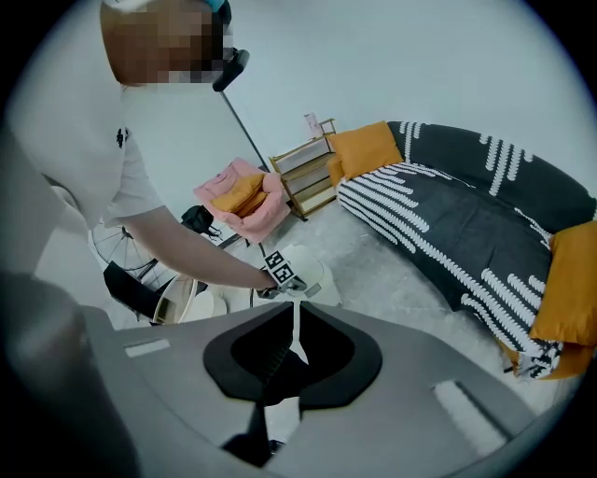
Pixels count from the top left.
[request] what is distance of the bin at pixel <315, 272> to the camera
Measure in cm. Leave out the unit.
[reply] 57
[request] what is distance of the spot at pixel <203, 230> to the camera
Measure in cm. Leave out the unit.
[reply] 158
[request] what is distance of the spot at pixel <368, 250> to the camera
Measure in cm. Leave out the unit.
[reply] 96
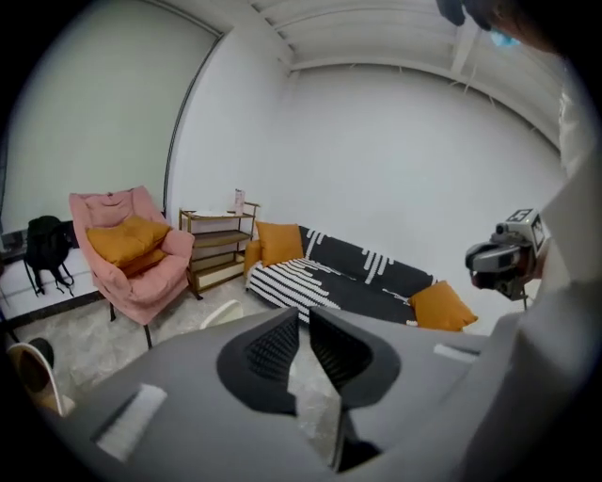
[request] what is distance of the white lid at pixel <222, 312> to the camera
Measure in cm. Leave out the unit.
[reply] 36
[request] what is distance of the spot at pixel <269, 121> to the camera
Measure in cm. Leave out the unit.
[reply] 140
[request] what is distance of the spot at pixel <279, 232> to the camera
Measure in cm. Leave out the unit.
[reply] 123
